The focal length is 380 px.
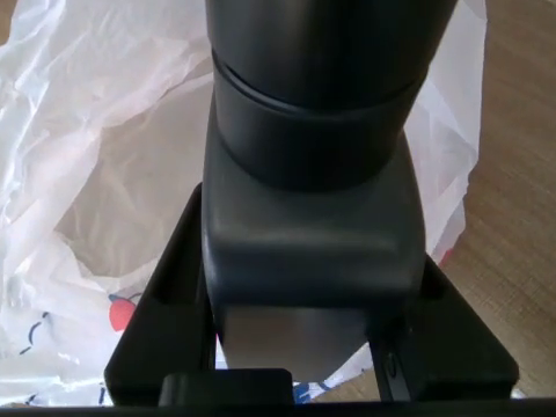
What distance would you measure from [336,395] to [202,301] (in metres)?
0.148

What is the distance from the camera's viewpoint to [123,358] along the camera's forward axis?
7.1 centimetres

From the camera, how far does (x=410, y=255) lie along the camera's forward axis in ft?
0.220

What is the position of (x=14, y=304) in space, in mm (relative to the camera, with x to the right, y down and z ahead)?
(-142, 52, 192)

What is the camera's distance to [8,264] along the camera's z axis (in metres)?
0.205

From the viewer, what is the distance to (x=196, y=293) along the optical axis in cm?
8.6

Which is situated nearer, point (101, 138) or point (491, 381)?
point (491, 381)

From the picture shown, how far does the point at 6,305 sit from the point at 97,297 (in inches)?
1.81

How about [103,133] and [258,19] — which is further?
[103,133]

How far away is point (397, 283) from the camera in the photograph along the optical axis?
0.068 metres

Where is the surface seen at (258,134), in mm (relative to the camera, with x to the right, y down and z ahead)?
(-3, -12, 60)

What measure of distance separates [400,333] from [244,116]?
5.6 cm

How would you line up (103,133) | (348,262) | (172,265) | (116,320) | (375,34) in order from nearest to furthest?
(375,34) → (348,262) → (172,265) → (116,320) → (103,133)

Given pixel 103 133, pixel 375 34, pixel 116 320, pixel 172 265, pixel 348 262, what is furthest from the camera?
pixel 103 133

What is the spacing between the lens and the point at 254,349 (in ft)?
0.307

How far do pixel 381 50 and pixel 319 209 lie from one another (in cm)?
2.9

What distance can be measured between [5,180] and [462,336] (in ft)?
0.804

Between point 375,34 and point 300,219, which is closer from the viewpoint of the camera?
point 375,34

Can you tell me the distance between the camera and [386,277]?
67 millimetres

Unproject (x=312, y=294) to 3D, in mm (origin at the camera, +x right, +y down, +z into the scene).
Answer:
(6, 16, 69)

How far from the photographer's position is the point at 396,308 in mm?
73

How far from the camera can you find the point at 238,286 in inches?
2.64

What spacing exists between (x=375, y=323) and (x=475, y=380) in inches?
0.77
